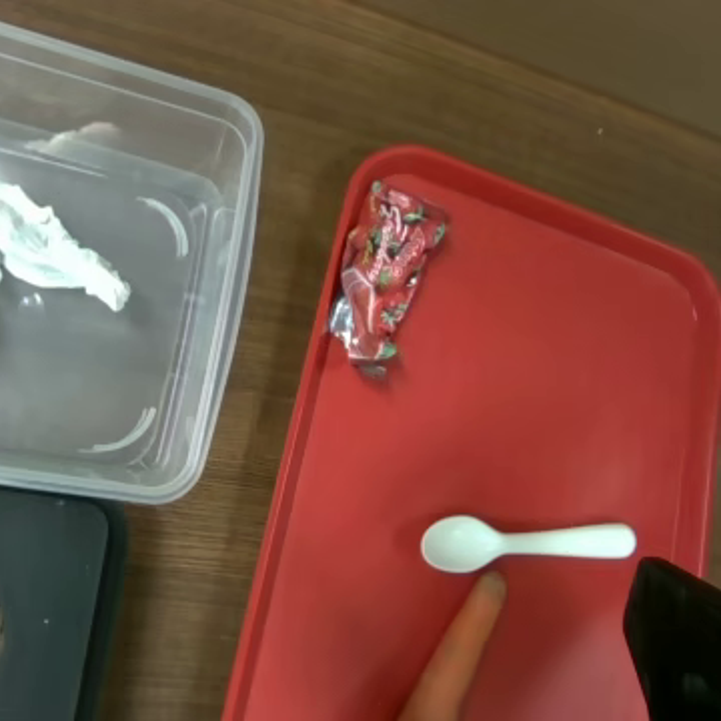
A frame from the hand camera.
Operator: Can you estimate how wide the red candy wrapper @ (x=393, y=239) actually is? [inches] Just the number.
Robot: 2.0
